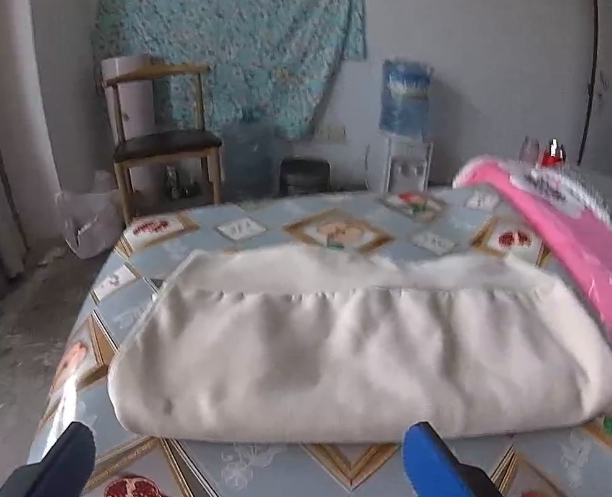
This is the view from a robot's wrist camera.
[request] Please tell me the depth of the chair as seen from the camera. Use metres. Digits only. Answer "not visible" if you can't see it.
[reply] 1.374
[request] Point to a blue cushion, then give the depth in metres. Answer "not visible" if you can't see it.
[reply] not visible
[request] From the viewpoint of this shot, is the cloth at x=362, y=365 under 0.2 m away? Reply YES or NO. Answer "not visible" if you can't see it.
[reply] NO.
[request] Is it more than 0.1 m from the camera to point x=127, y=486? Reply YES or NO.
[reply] YES.
